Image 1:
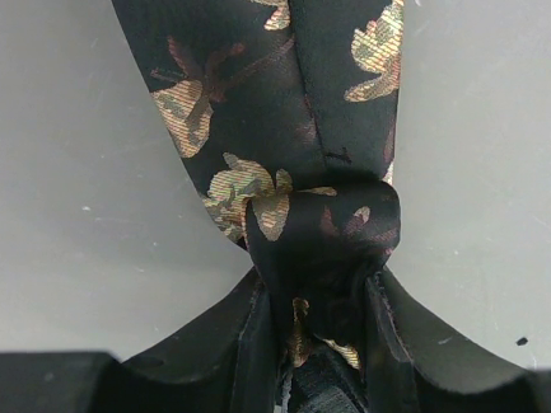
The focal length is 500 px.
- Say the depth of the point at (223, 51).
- Close to 0.097 metres.
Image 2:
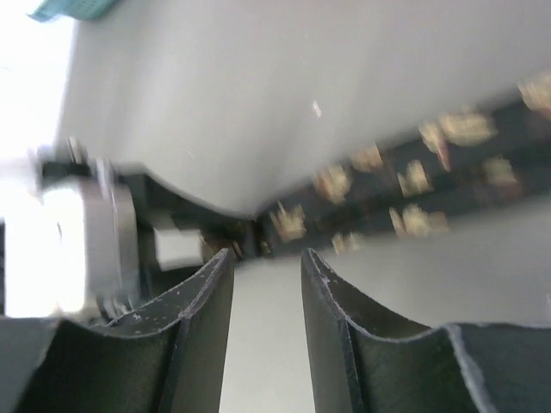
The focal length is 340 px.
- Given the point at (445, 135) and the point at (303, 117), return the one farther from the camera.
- The point at (303, 117) is further away.
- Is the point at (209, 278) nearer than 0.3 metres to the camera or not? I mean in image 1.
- Yes
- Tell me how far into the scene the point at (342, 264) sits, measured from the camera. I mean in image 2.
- Around 0.226 metres.
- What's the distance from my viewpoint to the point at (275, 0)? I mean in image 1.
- That's 0.092 metres.
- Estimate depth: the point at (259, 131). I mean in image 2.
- 0.286 metres from the camera.
